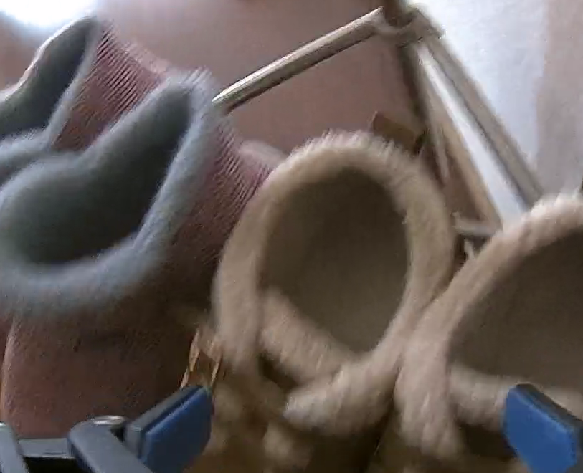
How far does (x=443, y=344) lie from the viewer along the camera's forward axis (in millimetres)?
153

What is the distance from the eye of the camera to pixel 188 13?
1.07 meters

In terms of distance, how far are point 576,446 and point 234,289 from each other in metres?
0.13

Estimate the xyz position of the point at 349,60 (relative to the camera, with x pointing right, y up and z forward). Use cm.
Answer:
(9.5, 30.5, 87.6)

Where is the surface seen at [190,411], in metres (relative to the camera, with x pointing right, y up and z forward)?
(-0.022, -0.037, 0.108)

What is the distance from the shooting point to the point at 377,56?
2.816 ft

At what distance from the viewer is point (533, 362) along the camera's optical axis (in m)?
0.15

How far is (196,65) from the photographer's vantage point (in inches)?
39.38

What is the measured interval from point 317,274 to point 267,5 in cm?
93.9

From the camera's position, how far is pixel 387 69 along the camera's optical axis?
841mm

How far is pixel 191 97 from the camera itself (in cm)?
20.6

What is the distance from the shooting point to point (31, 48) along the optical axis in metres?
1.27

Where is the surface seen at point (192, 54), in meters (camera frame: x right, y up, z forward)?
(-0.206, 0.367, 1.015)

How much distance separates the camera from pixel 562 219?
144 millimetres
